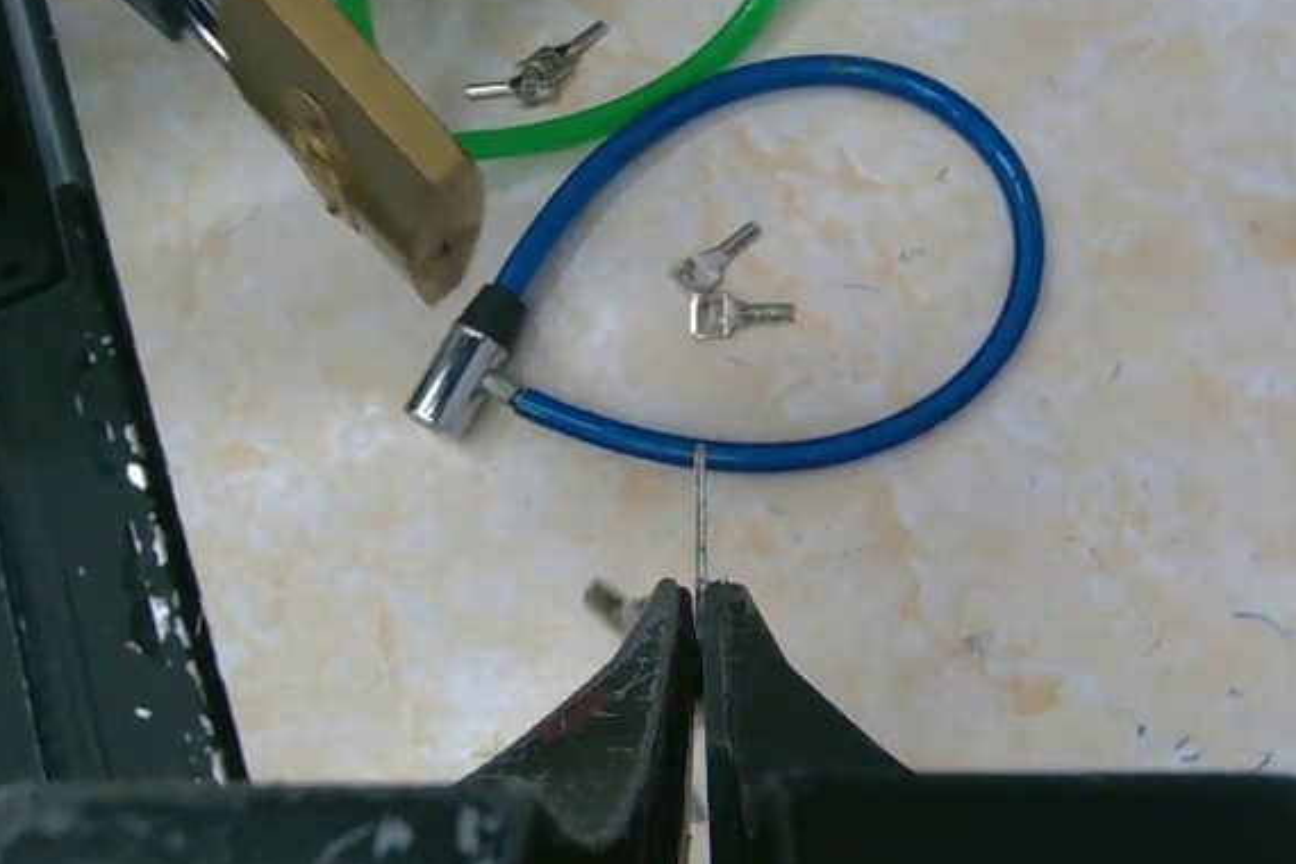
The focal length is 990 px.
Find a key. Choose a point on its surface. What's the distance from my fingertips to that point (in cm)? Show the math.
Where the fingertips would meet: at (708, 599), depth ≈ 14.9 cm
Key: at (724, 314), depth ≈ 38.9 cm
Forward = object depth − fingertip depth = 38.9 − 14.9 = 24.0 cm
Right of the fingertips ≈ 0.0 cm
Down from the fingertips ≈ -7.9 cm
Straight-line distance = √(forward² + right² + down²) = √(24.0² + 0.0² + (-7.9)²) = 25.3 cm
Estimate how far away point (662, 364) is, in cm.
38.9
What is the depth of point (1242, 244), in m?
0.382
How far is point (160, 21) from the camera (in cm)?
18.0
